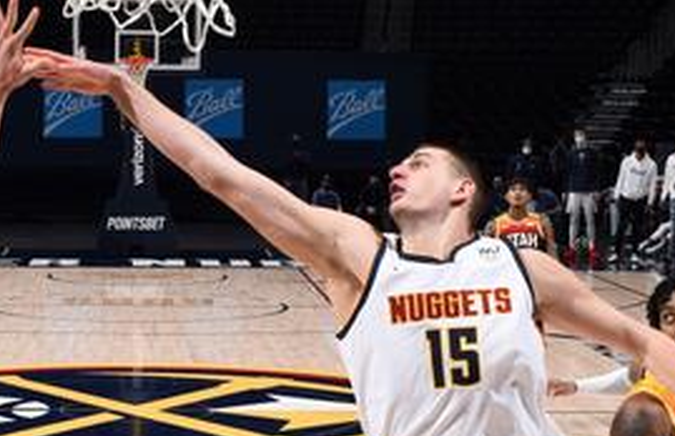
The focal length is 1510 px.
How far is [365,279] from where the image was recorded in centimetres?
359

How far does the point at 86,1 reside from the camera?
11755mm

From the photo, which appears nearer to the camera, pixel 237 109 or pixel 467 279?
pixel 467 279

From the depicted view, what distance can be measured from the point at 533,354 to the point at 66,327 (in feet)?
35.0

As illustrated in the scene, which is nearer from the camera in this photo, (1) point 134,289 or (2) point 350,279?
(2) point 350,279

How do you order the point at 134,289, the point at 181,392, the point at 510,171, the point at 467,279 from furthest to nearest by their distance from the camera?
the point at 510,171, the point at 134,289, the point at 181,392, the point at 467,279

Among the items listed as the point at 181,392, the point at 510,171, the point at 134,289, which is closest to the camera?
the point at 181,392

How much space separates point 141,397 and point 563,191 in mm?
13091

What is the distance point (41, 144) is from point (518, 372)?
20369 millimetres

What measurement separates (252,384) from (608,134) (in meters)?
15.5

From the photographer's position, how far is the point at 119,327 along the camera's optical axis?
545 inches

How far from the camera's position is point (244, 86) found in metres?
23.7

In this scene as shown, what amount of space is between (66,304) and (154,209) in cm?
374

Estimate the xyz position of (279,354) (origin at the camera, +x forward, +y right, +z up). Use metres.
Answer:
(12.75, -0.49, -1.14)

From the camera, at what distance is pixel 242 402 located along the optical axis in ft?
35.7

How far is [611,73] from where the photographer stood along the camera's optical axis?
88.6ft

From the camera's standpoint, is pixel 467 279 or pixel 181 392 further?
pixel 181 392

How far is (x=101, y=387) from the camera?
1115 centimetres

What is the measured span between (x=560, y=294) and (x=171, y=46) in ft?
56.8

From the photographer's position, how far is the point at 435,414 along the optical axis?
11.7 ft

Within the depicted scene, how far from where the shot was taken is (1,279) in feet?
57.1

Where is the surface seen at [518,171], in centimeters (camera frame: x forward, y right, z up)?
(1947, 227, 59)

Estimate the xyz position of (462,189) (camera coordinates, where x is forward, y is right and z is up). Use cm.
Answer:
(370, 30, 7)
